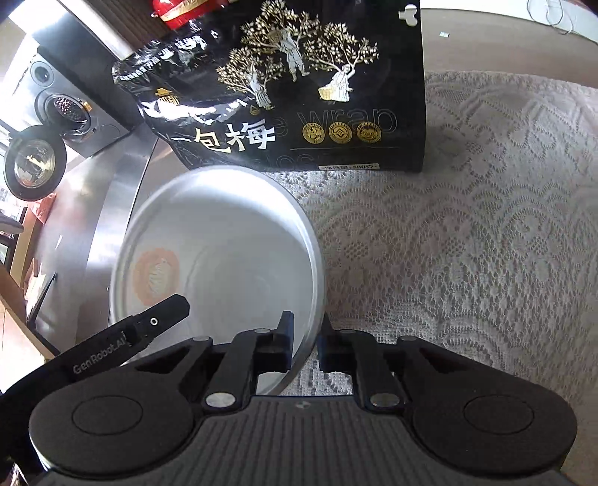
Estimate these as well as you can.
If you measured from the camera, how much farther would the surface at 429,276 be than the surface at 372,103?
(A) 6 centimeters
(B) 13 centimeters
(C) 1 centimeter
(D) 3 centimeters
(D)
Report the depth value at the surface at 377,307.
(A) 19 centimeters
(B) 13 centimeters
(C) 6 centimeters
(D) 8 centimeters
(A)
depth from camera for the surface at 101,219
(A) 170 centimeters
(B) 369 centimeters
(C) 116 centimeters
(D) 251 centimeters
(C)
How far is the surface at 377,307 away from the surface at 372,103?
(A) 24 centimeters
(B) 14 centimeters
(B)
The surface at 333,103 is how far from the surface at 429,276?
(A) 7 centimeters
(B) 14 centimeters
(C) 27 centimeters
(B)
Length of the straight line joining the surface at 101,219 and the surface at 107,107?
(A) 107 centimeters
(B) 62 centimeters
(B)
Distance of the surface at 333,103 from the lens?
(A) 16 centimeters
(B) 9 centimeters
(A)
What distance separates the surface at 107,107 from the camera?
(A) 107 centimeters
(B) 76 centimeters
(A)
